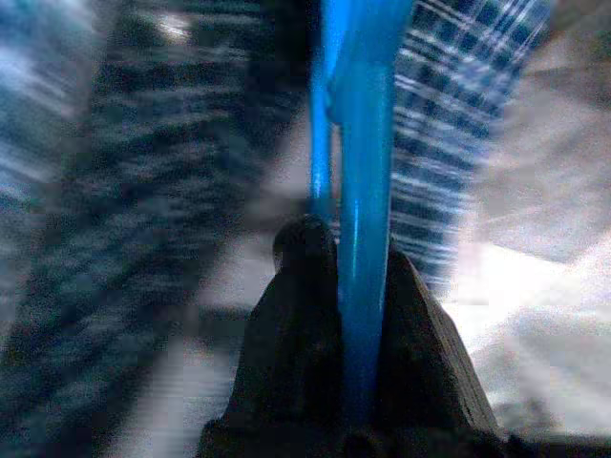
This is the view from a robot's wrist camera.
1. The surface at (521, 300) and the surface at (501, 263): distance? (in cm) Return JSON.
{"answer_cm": 8.5}
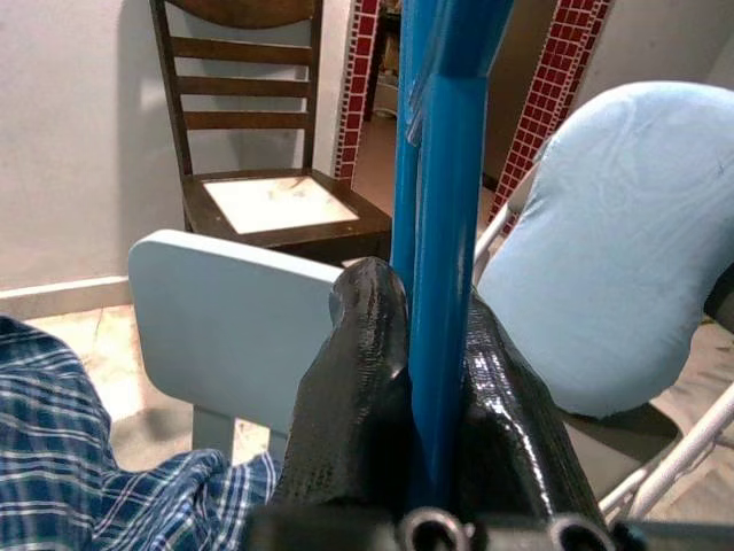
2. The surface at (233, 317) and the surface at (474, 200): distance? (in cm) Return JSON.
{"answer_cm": 43.0}
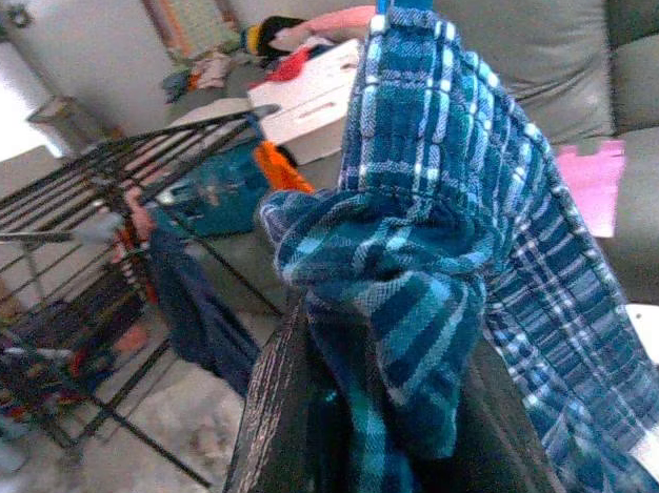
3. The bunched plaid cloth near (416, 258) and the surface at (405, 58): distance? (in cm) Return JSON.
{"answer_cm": 4.0}
